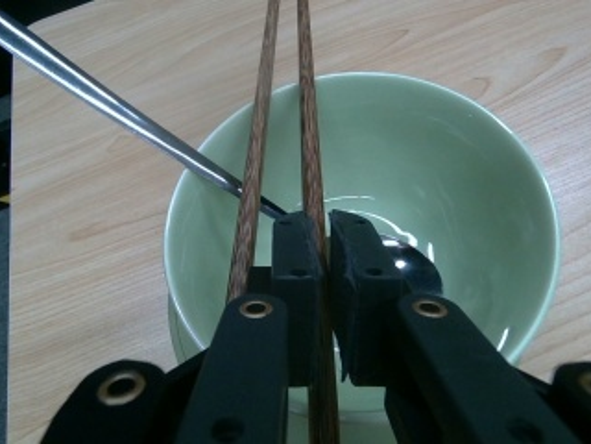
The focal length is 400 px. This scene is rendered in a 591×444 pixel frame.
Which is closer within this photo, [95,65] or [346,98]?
[346,98]

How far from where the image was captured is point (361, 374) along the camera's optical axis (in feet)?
0.265

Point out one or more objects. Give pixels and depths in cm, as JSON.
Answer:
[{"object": "bowl", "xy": [458, 167], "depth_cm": 15.3}]

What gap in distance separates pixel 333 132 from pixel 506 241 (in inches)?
3.08

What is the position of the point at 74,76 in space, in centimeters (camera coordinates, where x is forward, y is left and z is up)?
(12.6, 7.1, 4.7)

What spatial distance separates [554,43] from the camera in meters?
0.246

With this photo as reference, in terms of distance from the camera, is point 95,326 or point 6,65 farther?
point 6,65

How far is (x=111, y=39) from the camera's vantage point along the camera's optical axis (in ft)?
1.010

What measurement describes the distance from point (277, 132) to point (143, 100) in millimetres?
151

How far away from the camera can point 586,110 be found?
21.9 cm

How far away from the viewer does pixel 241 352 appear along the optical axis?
60mm

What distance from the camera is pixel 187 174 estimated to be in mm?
142

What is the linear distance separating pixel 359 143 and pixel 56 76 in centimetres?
11.5

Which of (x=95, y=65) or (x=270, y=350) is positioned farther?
(x=95, y=65)

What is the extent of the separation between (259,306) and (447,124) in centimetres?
11.2

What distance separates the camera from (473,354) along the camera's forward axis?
6.1 cm

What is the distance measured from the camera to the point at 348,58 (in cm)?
26.3

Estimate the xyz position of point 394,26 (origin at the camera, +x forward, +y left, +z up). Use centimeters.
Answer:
(27.1, -6.6, 13.1)
